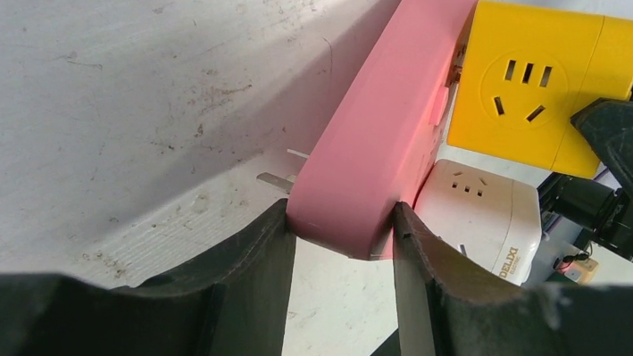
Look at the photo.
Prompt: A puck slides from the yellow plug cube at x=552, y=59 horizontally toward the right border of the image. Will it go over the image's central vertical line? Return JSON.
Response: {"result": "no"}

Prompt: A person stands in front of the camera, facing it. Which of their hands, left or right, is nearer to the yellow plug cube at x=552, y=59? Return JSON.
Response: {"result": "left"}

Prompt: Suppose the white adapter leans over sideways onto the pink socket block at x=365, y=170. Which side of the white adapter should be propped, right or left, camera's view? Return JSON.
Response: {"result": "left"}

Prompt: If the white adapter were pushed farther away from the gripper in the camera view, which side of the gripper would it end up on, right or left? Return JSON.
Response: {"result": "right"}

